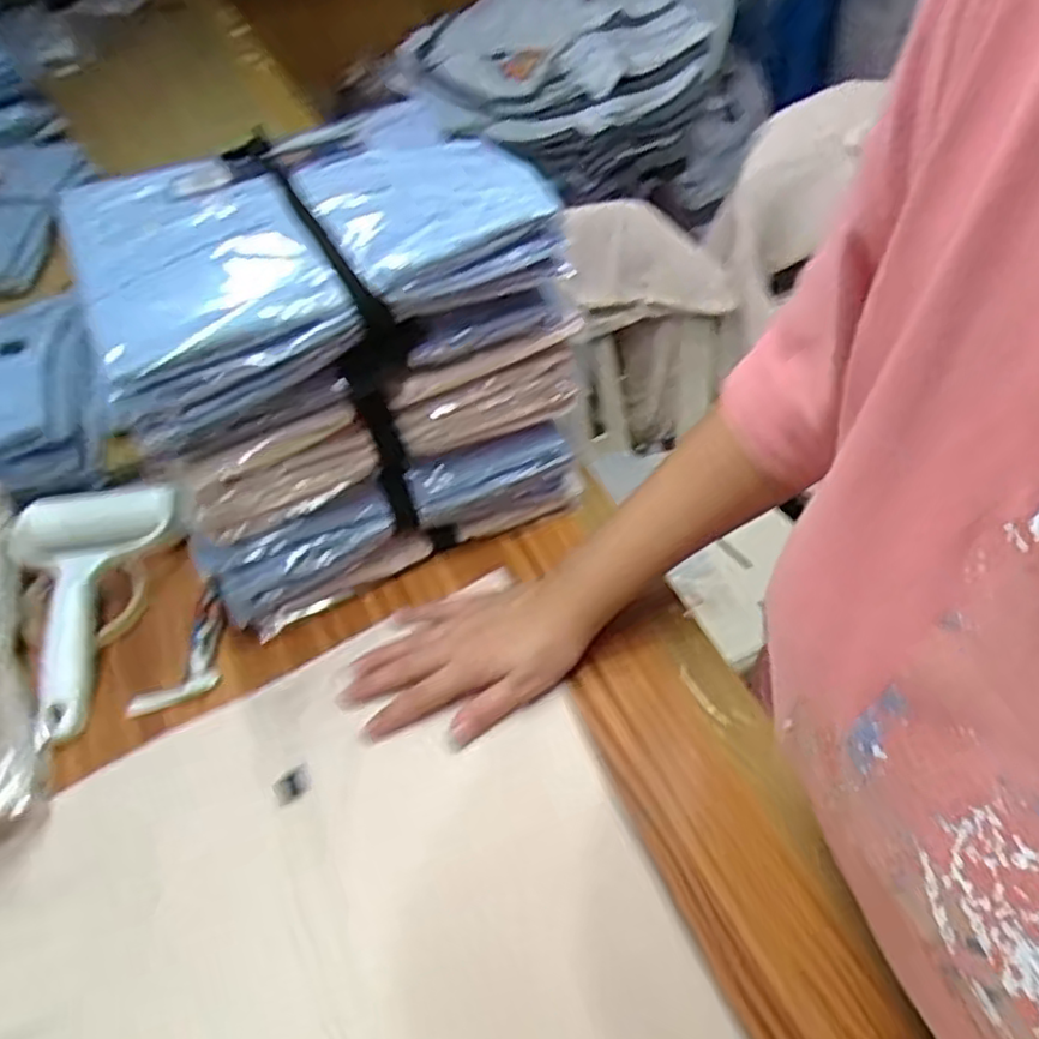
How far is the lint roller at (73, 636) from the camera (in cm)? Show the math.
Opposite edges: (63, 495), (62, 743)
Actual size ≈ 17.3 cm
Size in the image = √((63 − 62)² + (743 − 495)²) = 248 px
Focal length ≈ 810 px
Distance = focal length × actual size ÷ size in the image = 810 × 17.3 ÷ 248 = 56.5 cm
